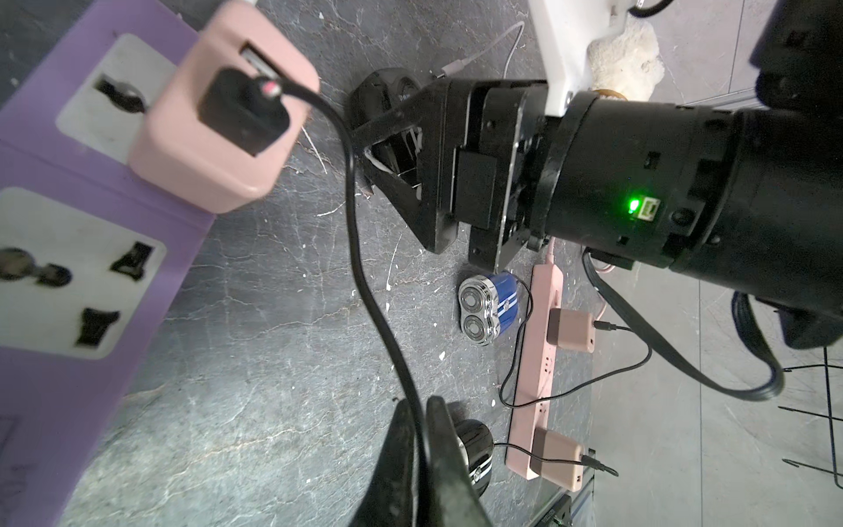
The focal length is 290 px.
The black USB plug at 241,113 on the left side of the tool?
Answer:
yep
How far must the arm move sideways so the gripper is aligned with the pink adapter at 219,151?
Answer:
left 0.044 m
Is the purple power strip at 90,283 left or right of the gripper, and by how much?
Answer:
left 0.090 m
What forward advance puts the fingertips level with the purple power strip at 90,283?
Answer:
~0.006 m
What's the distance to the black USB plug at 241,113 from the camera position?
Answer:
~0.055 m
